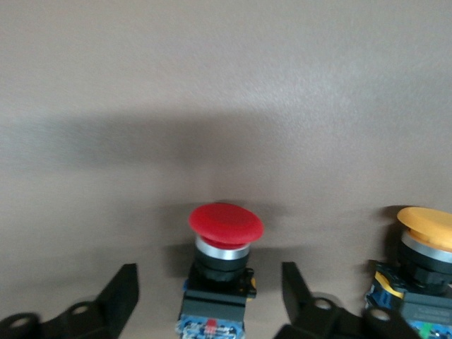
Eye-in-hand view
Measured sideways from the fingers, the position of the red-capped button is 0.9 cm right.
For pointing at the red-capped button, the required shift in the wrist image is up.
